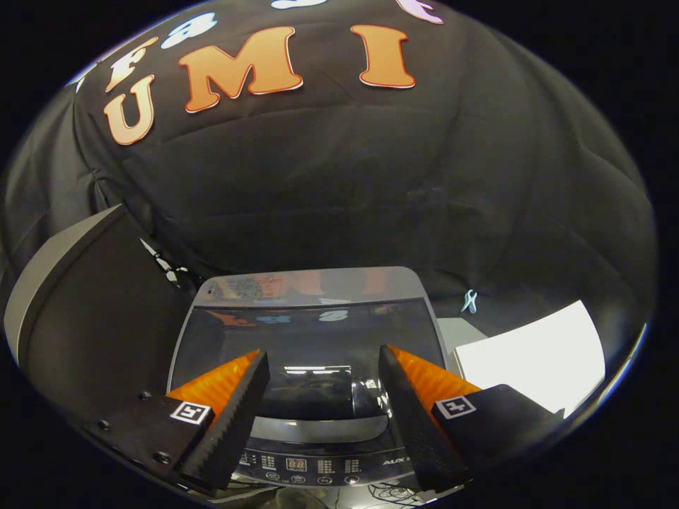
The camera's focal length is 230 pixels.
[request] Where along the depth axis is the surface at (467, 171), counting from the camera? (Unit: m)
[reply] 0.653 m
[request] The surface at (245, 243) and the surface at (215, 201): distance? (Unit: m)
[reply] 0.240 m
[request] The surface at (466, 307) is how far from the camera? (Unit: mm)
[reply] 1056 mm
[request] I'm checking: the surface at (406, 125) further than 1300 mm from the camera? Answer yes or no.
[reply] no
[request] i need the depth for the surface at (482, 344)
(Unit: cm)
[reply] 32.9 cm
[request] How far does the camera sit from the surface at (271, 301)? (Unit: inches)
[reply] 12.6 in
